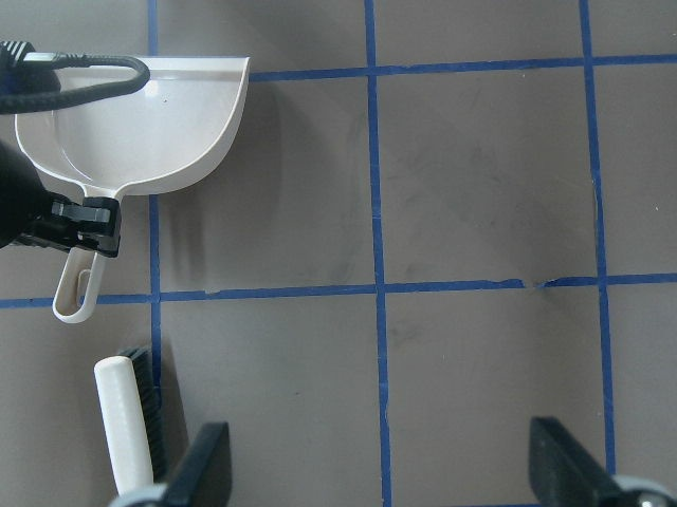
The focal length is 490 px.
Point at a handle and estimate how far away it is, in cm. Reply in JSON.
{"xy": [83, 269], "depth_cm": 42.5}
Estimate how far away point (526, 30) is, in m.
0.532
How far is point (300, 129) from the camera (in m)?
0.534
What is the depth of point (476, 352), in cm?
52.2
